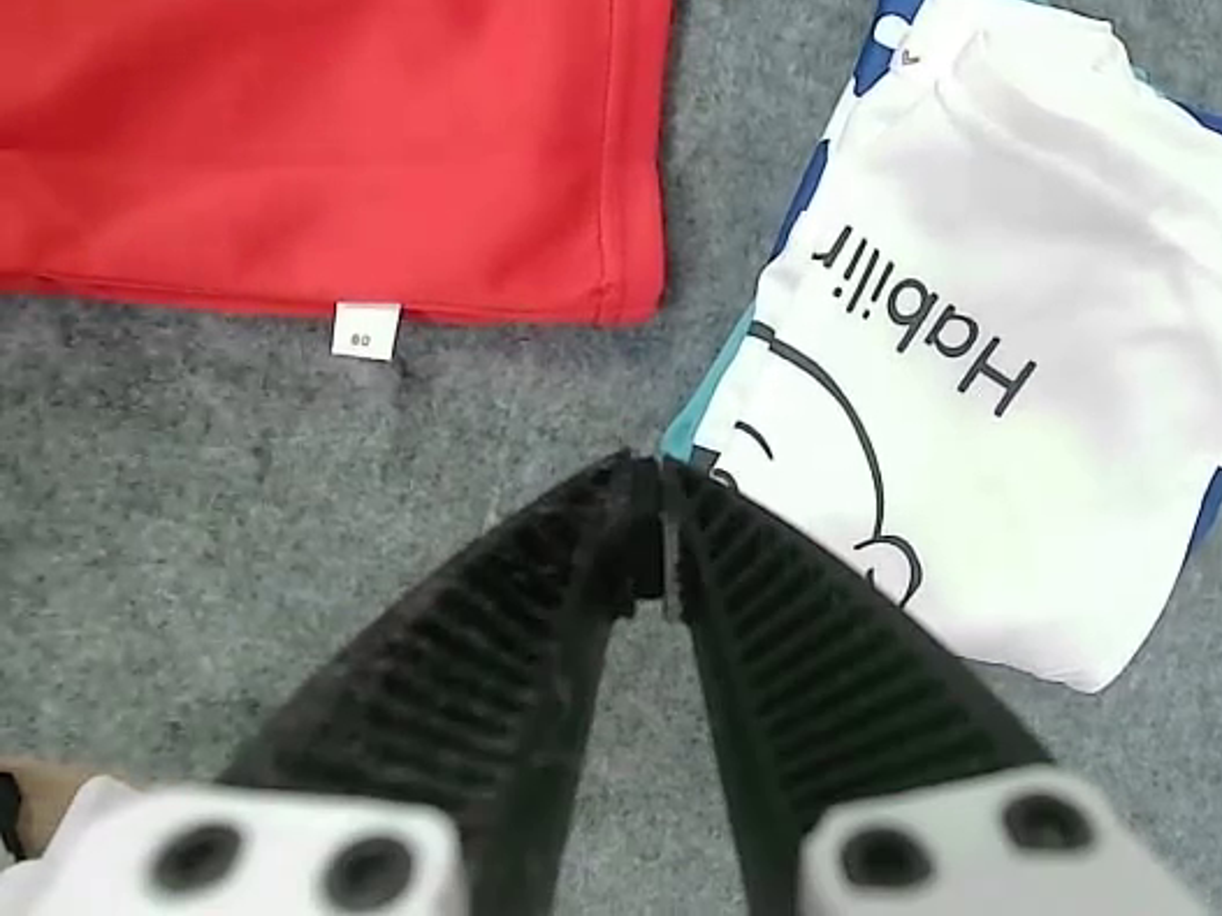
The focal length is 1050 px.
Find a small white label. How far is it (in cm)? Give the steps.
Position in the image: (362, 335)
Edge pixels: (335, 326), (395, 333)
Size in the image = √((395 − 335)² + (333 − 326)²) = 60 px
Real size ≈ 1.5 cm
Depth = focal length × real size / size in the image = 1050 × 1.5 / 60 = 26.2 cm
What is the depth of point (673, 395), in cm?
31.2
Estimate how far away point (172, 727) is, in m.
0.28
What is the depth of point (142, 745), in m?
0.27
